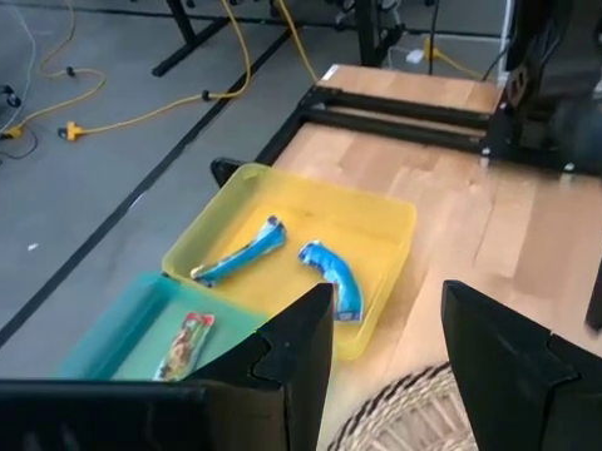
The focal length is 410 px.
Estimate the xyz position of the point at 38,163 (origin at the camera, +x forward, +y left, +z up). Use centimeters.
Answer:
(248.4, 150.4, 35.7)

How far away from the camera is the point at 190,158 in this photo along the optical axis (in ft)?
7.251

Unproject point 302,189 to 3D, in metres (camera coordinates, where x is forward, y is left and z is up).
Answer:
(0.555, -0.004, 0.048)

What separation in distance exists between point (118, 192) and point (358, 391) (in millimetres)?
2024

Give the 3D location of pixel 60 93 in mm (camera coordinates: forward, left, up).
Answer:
(3023, 1678, 930)

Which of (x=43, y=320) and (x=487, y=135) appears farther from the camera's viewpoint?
(x=43, y=320)

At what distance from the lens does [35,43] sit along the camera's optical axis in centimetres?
372.8

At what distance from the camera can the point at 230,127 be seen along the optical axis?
2.321 meters

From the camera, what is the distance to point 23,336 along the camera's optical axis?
5.432 ft

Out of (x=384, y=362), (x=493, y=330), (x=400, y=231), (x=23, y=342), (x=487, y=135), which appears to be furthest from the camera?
(x=23, y=342)

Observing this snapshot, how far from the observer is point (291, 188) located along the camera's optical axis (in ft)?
1.854

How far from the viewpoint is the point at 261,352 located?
0.221 ft

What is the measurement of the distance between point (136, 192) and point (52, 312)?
0.678m

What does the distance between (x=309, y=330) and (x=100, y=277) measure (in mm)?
1902

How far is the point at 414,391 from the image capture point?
0.387 meters

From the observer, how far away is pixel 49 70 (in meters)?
3.322

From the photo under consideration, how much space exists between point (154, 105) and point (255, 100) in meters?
0.677

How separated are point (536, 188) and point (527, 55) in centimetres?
16.9

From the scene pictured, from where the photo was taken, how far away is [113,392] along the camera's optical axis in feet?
0.121

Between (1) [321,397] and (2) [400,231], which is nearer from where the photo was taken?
(1) [321,397]

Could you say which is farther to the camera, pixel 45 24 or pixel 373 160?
pixel 45 24

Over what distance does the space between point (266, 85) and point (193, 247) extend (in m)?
2.198

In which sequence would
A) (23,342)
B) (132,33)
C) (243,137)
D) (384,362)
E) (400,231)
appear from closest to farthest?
(384,362)
(400,231)
(23,342)
(243,137)
(132,33)
